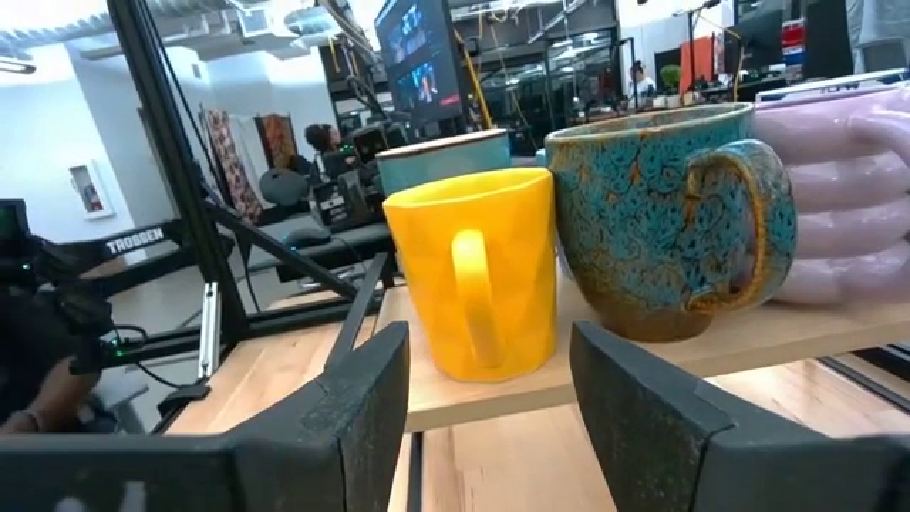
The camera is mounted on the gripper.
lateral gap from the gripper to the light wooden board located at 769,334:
right by 6 in
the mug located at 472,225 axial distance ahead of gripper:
4 in
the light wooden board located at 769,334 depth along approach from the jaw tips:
4 in
